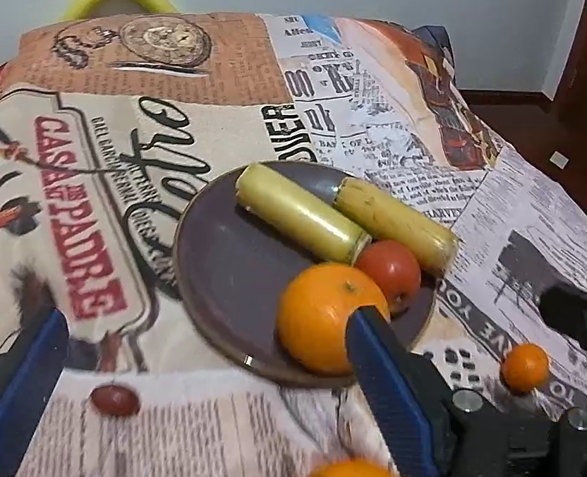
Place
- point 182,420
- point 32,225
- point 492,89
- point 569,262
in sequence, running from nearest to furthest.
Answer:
point 182,420, point 32,225, point 569,262, point 492,89

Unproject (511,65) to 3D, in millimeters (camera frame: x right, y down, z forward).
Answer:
(1111, -797, 1826)

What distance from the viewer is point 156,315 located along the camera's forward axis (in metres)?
0.270

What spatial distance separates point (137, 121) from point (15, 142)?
135 mm

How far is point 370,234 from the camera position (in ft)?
1.060

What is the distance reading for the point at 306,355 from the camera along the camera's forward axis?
23.8 centimetres

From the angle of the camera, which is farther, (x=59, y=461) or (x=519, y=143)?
(x=519, y=143)

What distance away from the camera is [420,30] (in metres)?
1.374

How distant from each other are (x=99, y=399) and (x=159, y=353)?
5.2 centimetres

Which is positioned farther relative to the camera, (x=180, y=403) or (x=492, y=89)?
(x=492, y=89)

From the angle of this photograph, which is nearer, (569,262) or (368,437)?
(368,437)

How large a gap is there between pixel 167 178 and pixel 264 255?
12.5cm

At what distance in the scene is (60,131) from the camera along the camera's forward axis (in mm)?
383

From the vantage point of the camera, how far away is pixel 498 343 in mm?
315

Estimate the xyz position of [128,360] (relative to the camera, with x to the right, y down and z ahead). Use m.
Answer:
(-0.100, 0.078, 0.250)

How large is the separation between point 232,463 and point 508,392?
0.206 metres

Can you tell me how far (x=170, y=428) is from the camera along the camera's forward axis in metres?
0.226

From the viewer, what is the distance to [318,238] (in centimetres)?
30.8

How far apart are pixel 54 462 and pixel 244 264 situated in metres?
0.185

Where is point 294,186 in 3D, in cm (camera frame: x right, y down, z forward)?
(0.1, -3.9, 32.5)

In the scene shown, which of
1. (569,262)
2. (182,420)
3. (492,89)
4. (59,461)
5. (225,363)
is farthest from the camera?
(492,89)

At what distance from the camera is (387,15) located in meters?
1.440

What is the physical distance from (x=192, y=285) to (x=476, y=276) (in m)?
0.238
